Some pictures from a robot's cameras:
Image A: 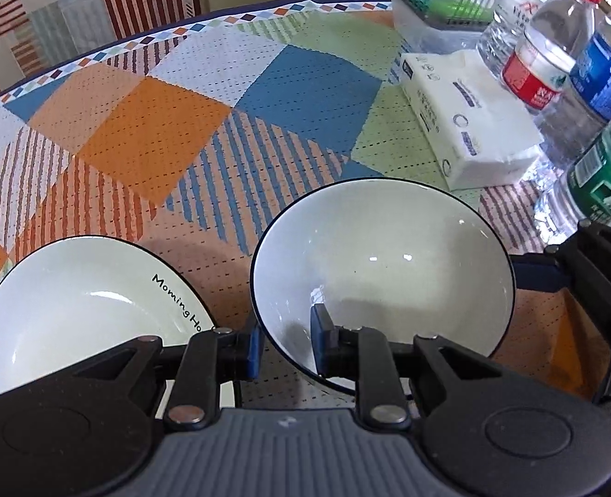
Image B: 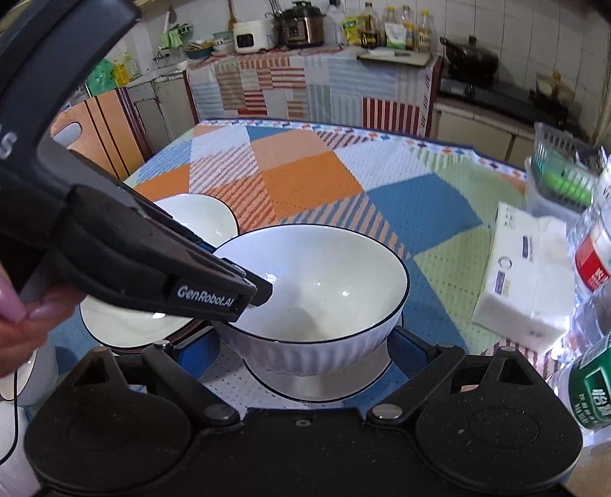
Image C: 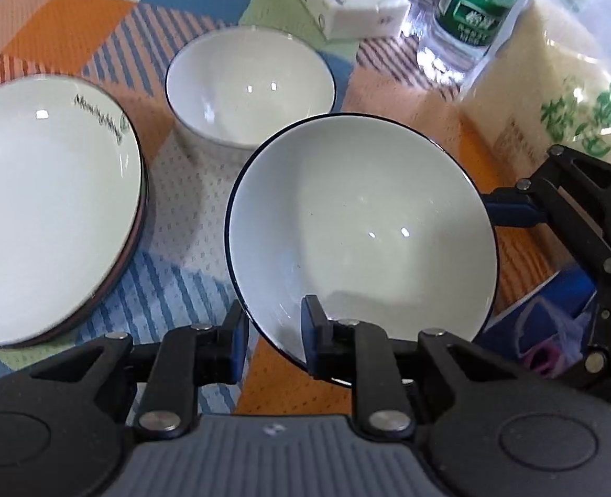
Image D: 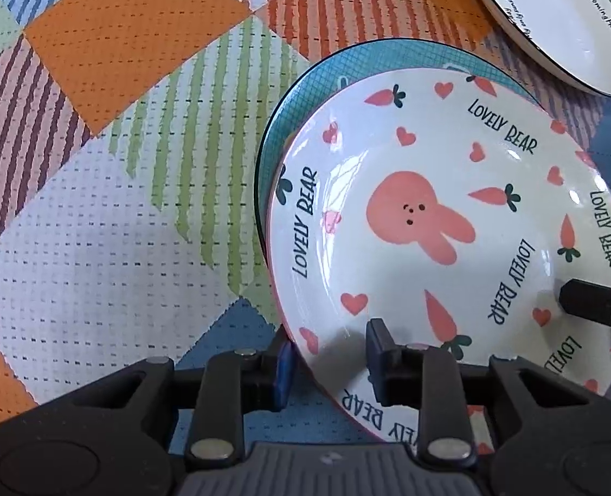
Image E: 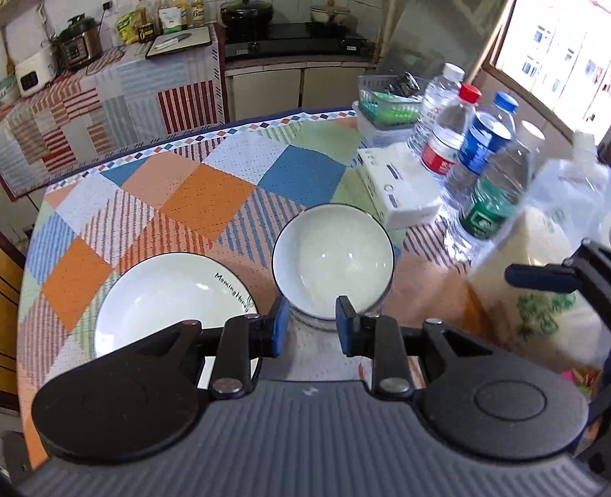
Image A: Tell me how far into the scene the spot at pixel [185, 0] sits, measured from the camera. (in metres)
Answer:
roughly 0.850 m
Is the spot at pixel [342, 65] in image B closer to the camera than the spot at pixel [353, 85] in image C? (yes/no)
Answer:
no
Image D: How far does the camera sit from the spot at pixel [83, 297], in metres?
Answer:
roughly 0.183 m
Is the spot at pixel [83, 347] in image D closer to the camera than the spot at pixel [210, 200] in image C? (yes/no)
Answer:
yes
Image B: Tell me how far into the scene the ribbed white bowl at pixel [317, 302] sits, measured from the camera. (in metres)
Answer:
roughly 0.149 m
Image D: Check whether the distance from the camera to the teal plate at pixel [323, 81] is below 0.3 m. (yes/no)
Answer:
yes
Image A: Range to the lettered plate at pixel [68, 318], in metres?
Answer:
roughly 0.201 m
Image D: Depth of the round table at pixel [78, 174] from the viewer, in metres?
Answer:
roughly 0.193 m
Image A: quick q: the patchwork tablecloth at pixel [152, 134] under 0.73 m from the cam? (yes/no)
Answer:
yes
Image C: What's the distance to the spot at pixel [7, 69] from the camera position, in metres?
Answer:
roughly 0.281 m
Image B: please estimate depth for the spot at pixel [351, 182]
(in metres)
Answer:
roughly 0.363 m
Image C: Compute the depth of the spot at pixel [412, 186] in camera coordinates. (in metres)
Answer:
roughly 0.181 m
